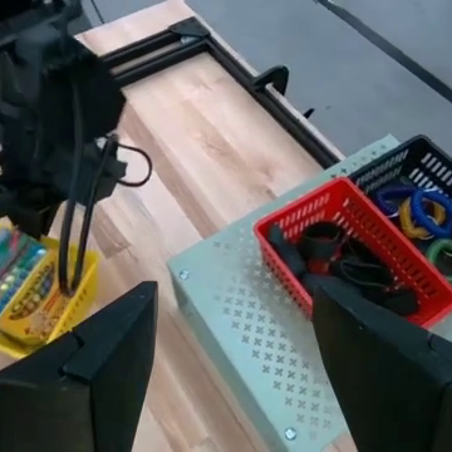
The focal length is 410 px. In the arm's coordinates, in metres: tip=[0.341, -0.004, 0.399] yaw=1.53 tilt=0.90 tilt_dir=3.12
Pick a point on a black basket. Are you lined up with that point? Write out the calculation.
Black basket: pixel (416, 163)
Where the gripper would land if it went straight down: (214, 431)
Gap right in the image ≈ 0.220 m
Gap up in the image ≈ 0.248 m
Image right, in the arm's axes = (cos(yaw), sin(yaw)) = (cos(1.53), sin(1.53)) = (0.041, 0.999)
Image up, in the arm's axes = (-sin(yaw), cos(yaw)) = (-0.999, 0.041)
Move = gap right × image right + gap up × image up = 0.220 × (0.041, 0.999) + 0.248 × (-0.999, 0.041) = (-0.239, 0.230) m
Goal = tip + move = (0.341, -0.004) + (-0.239, 0.230) = (0.102, 0.226) m
Distance to move = √((-0.239)² + 0.230²) = 0.332 m
Lined up (within 0.02 m)? 0.332 ≥ 0.02, so no
